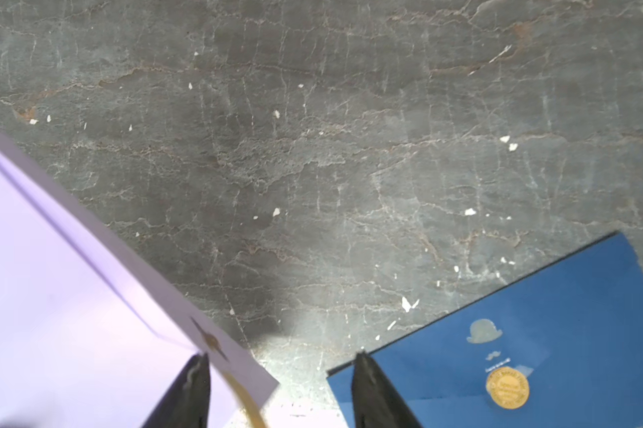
Prompt: How wide does the hand have to open to take the round gold seal?
Response: roughly 0.026 metres

Prompt: What is the depth value of the round gold seal?
Response: Roughly 0.229 metres.

